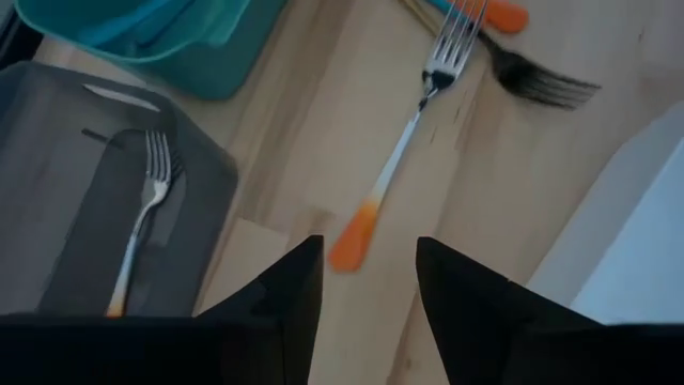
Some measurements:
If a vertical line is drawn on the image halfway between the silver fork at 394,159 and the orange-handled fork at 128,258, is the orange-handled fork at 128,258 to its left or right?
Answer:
left
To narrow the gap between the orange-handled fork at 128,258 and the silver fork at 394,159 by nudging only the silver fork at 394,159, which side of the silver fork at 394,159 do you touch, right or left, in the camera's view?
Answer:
right
